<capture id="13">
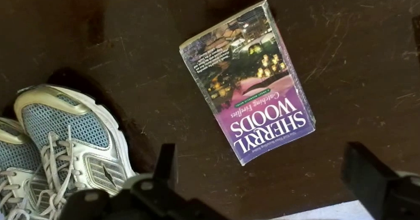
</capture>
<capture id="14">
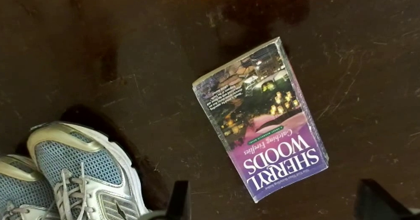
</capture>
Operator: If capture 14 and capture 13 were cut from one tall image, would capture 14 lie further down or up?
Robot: up
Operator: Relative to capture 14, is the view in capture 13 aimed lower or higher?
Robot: lower
